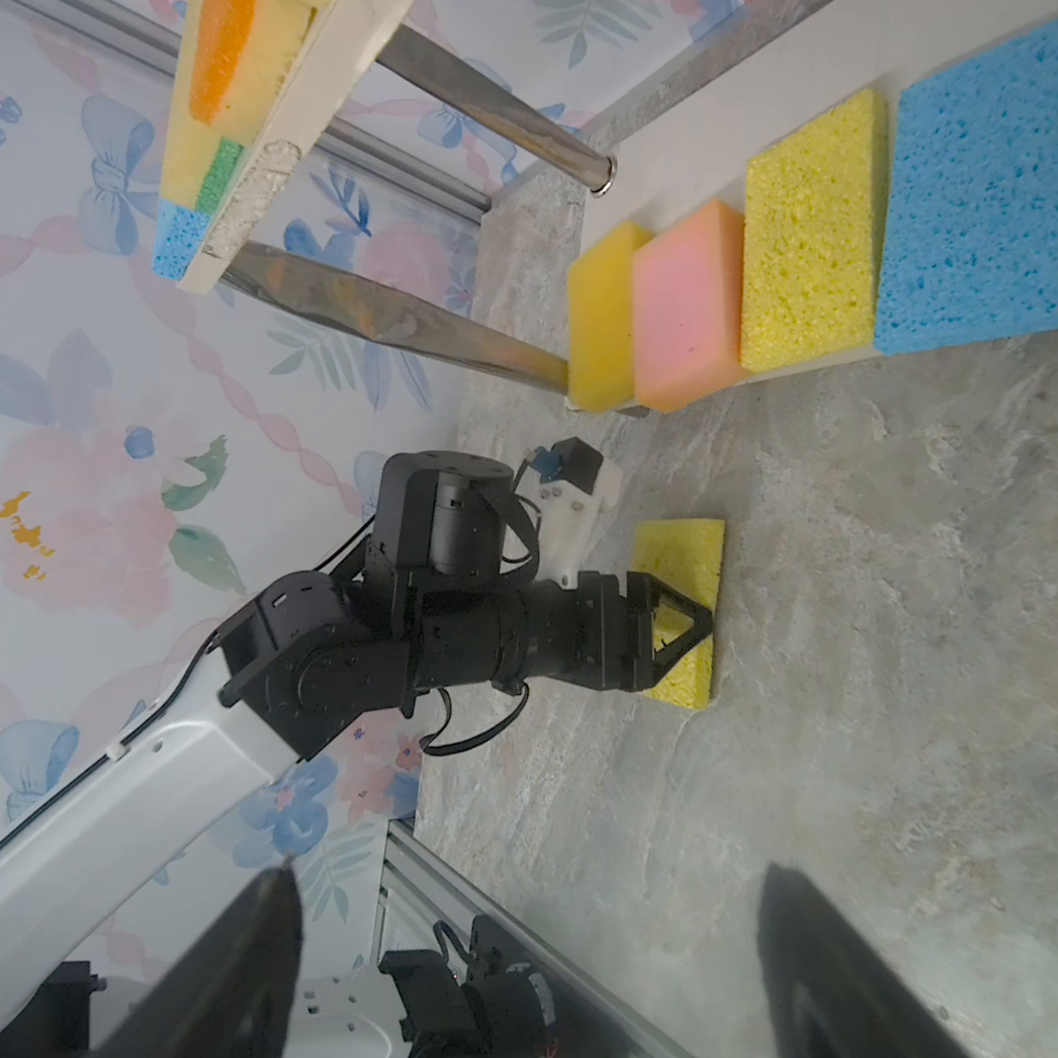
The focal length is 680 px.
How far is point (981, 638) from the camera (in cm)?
34.1
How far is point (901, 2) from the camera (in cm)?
35.3
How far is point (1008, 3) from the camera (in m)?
0.309
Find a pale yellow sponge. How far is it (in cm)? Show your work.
Position in the image: (817, 179)
Edges: (811, 358), (819, 117)
Size in pixels = √((819 − 811)² + (358 − 117)²) = 241 px
Physical size ≈ 12.6 cm
Depth = focal length × physical size ÷ size in pixels = 680 × 12.6 ÷ 241 = 35.6 cm
